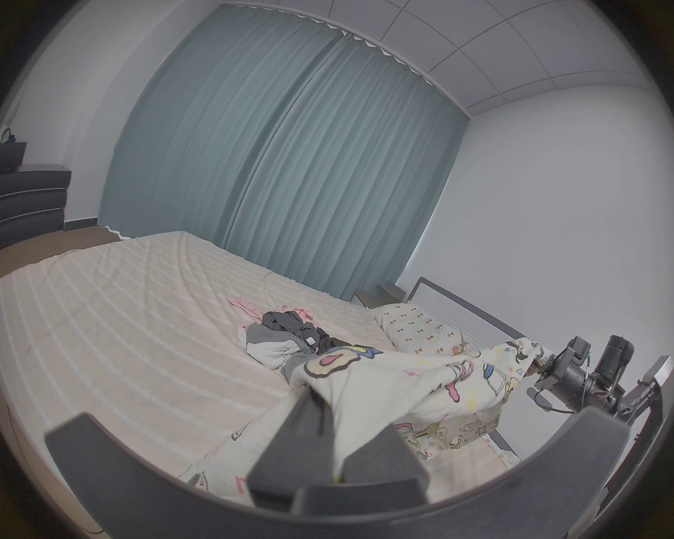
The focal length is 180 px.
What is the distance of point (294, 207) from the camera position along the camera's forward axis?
57.95 inches

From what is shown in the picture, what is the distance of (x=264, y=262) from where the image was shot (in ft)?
5.053

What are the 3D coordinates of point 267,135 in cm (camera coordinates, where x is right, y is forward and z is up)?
(-56.2, 123.3, 109.1)

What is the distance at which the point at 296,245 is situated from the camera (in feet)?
5.144

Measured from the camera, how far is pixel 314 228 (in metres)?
1.559

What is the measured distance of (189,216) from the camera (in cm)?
128.2

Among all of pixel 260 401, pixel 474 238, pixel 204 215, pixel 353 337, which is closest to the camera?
pixel 260 401

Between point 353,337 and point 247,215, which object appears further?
point 247,215

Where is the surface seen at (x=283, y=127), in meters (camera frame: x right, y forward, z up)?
(-0.433, 1.238, 1.173)

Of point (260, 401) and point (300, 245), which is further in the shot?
point (300, 245)

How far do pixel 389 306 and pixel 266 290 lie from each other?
90.8 centimetres

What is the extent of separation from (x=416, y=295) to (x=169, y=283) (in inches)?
65.42

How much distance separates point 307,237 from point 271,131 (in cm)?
96.3

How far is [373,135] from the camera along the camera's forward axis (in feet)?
4.608

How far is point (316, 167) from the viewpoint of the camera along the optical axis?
1.408 metres

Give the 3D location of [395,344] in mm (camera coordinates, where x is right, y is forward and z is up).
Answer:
(360, 1018, -452)

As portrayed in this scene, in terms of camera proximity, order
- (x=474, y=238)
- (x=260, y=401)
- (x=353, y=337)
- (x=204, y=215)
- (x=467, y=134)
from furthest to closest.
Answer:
1. (x=467, y=134)
2. (x=204, y=215)
3. (x=474, y=238)
4. (x=353, y=337)
5. (x=260, y=401)

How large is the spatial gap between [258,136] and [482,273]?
196.6 cm

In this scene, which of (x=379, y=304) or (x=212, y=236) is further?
(x=379, y=304)

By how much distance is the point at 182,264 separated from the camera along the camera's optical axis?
0.753m

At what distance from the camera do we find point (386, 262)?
71.70 inches

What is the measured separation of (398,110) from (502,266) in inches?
65.20

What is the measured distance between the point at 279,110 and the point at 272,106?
2.94 inches
